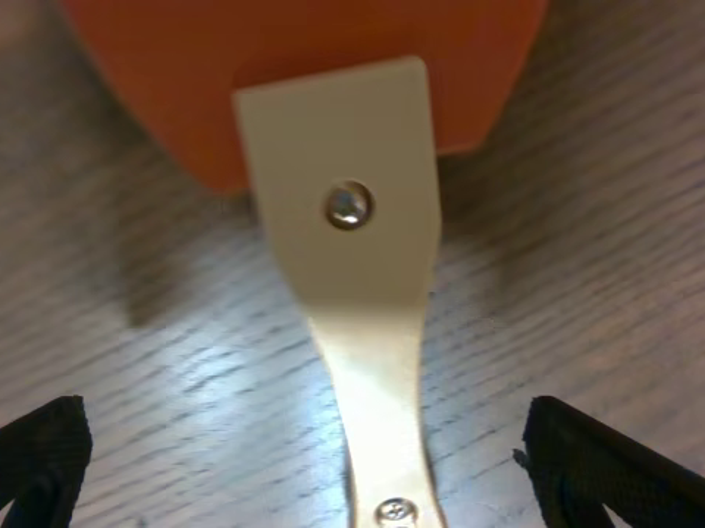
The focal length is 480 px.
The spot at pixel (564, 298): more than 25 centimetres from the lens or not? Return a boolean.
False
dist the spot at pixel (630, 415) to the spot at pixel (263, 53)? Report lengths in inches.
4.9
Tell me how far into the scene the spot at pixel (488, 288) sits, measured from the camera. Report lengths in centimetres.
11.5
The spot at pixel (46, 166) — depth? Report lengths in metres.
0.097
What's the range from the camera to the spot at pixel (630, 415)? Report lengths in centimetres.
12.9
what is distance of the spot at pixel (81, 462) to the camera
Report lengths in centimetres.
8.9
